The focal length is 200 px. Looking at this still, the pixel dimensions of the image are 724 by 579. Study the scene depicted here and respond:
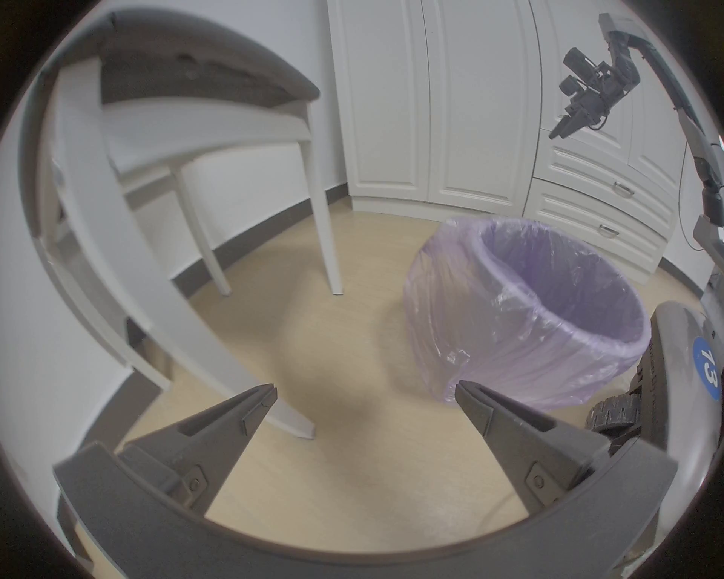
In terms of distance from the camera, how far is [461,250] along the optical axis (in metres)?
0.162

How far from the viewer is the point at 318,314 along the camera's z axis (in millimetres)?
453

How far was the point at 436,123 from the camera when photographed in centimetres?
55.7

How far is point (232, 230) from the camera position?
25.59 inches

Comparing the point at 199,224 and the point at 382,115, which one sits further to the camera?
the point at 382,115

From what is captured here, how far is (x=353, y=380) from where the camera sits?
1.058 ft

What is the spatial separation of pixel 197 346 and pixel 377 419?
0.271 m

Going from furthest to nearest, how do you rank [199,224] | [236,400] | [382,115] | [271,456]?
1. [382,115]
2. [199,224]
3. [271,456]
4. [236,400]

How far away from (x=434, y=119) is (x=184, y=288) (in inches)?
42.62

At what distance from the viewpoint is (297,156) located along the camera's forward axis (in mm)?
805

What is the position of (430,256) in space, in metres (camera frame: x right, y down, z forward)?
(0.069, -0.034, 0.186)

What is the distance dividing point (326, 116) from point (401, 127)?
1.740 feet

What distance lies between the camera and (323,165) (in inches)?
38.48

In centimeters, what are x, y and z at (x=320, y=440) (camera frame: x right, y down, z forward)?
(-6.3, 22.8, 24.8)

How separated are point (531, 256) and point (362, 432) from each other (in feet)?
1.185

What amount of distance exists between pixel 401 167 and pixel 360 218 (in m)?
0.301

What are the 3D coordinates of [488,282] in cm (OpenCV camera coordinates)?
(9.3, -0.6, 12.8)

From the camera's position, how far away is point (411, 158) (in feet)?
2.260

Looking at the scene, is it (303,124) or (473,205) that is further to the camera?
(473,205)

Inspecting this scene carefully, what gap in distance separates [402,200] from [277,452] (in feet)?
3.136

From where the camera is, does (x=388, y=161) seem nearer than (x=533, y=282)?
No

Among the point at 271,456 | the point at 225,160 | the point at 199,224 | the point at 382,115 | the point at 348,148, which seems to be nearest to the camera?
the point at 271,456

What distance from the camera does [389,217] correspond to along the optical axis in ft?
2.899
